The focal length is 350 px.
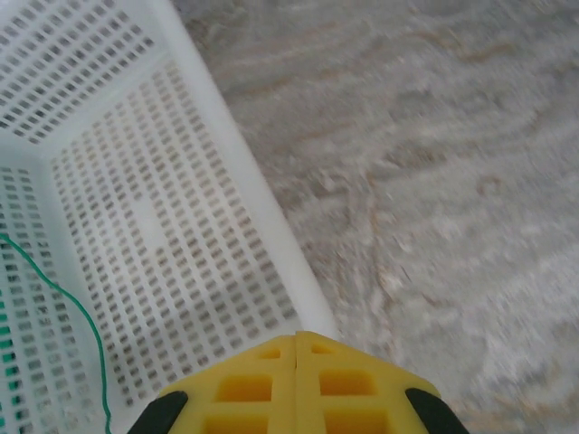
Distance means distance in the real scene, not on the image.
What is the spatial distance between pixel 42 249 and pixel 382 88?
1.050 feet

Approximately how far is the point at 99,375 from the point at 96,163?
19.0 cm

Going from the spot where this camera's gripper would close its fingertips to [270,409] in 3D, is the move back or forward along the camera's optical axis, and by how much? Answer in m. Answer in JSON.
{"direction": "back", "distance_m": 0.035}

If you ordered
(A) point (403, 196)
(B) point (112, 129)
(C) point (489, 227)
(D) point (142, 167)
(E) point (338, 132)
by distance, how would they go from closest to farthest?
(C) point (489, 227) → (A) point (403, 196) → (E) point (338, 132) → (D) point (142, 167) → (B) point (112, 129)

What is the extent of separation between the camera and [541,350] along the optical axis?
0.201 metres

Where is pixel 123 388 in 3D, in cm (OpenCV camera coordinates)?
(-13.7, 14.0, 28.6)

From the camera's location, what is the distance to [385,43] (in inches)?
10.31

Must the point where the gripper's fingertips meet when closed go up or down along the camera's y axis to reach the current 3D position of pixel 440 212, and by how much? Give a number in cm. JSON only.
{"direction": "up", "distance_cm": 3.8}

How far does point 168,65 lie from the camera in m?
0.322

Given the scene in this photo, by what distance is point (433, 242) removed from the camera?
23.0cm

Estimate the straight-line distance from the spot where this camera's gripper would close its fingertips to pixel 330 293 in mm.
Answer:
158

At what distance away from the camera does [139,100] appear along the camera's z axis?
32.8 cm

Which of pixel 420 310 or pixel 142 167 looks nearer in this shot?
pixel 420 310

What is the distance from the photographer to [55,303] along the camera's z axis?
29.6 centimetres

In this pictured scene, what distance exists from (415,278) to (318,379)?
17.9cm

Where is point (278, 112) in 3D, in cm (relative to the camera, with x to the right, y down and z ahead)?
(-1.0, -8.4, 28.4)

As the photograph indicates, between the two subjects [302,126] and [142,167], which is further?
[142,167]

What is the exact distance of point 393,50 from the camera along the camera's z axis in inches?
10.19

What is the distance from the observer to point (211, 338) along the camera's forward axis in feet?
0.875

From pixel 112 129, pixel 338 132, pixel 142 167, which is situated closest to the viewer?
pixel 338 132

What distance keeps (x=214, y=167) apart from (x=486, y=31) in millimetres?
219

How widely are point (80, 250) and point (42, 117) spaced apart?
0.133 m

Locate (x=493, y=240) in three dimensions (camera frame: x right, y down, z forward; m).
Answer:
(0.126, 0.015, 0.218)

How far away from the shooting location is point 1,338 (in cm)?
25.9

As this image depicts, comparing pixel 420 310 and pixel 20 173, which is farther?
pixel 20 173

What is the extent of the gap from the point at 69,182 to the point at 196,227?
0.159 meters

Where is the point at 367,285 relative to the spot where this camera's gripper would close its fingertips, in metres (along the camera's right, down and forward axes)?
(0.051, 0.011, 0.147)
